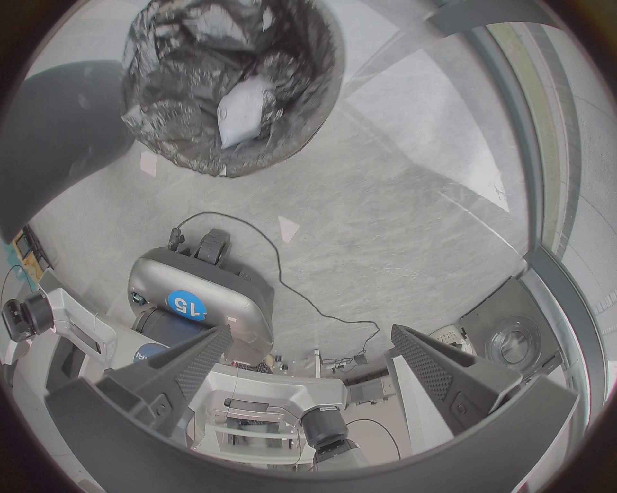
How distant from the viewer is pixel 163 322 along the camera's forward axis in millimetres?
270

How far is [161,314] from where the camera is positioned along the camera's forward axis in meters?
0.29
